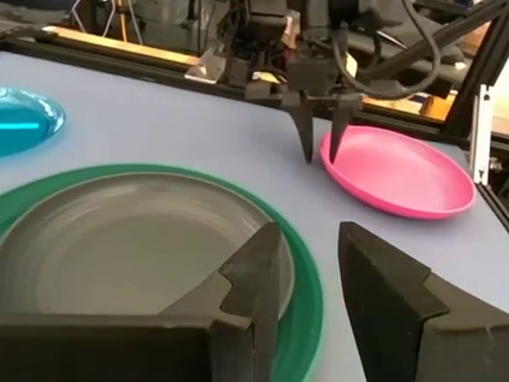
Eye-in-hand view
(1) If the hand sits mid-frame, which side of it, left or right, has more room to spare because of the grey plate near (118, 244)?
Solution: right
(2) If this photo were printed and then turned round through a half circle, which side would the hot pink plate near (390, 169) be on, right or left?
Solution: left
(3) Would the hot pink plate near (390, 169) survive a crop that discards the right half of the image?
Solution: no
